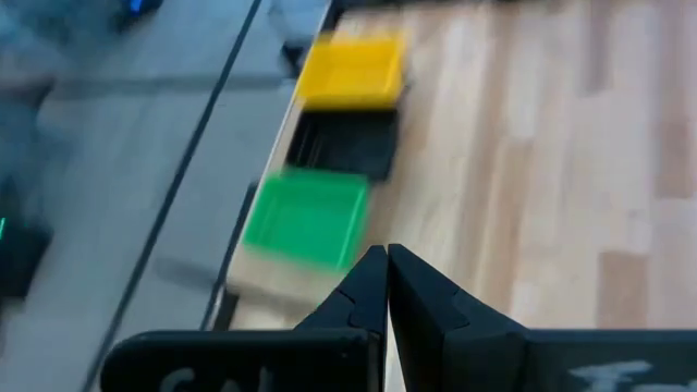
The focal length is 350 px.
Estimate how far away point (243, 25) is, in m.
2.411
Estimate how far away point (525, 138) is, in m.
0.511
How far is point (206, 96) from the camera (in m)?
2.231
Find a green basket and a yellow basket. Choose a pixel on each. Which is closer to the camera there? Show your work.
Green basket: at (306, 227), depth ≈ 51.6 cm
Yellow basket: at (352, 71), depth ≈ 58.4 cm
Depths: 51.6 < 58.4
Closer: green basket
